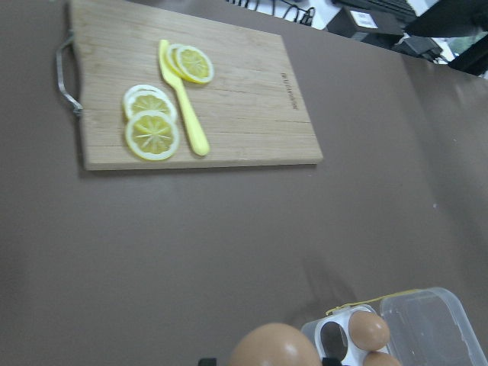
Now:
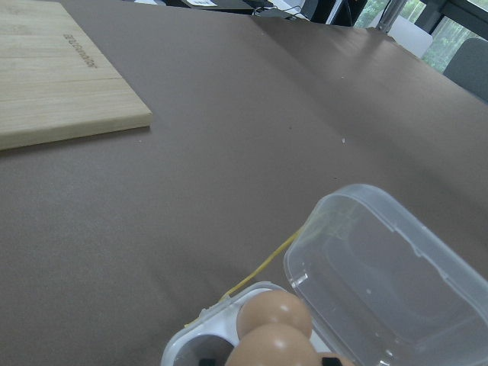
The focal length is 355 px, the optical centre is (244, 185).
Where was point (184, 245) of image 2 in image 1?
[322, 258]
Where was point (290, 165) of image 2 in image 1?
[392, 219]
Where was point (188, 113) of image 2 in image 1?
[340, 157]
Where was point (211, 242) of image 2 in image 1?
[336, 262]
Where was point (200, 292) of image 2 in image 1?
[325, 290]
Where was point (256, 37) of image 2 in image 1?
[401, 83]
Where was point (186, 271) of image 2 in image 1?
[321, 275]
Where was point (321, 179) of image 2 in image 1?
[408, 235]
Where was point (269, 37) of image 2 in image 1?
[411, 84]
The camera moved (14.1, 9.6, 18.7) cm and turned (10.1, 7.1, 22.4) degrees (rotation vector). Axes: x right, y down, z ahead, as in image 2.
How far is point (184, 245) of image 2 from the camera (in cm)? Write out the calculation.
Match in image 1: (322, 258)
Lens distortion: small
Corrected for the turn = (322, 258) rotated by (-10.1, -7.1, -22.4) degrees = (315, 294)
Shift in x = 315 - 184 = 131 px
Pixels from centre = 315 - 244 = 71 px
Depth = (focal length * move right - pixels from centre * move ahead) / shift = (355 * 14.1 - 71 * 18.7) / 131 = (5005.5 - 1327.7) / 131 = 3677.8 / 131 = 28.1 cm
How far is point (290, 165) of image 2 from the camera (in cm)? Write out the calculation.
Match in image 1: (392, 219)
Lens distortion: small
Corrected for the turn = (392, 219) rotated by (-10.1, -7.1, -22.4) degrees = (359, 229)
Shift in x = 359 - 290 = 69 px
Pixels from centre = 359 - 244 = 115 px
Depth = (focal length * move right - pixels from centre * move ahead) / shift = (355 * 14.1 - 115 * 18.7) / 69 = (5005.5 - 2150.5) / 69 = 2855 / 69 = 41.4 cm
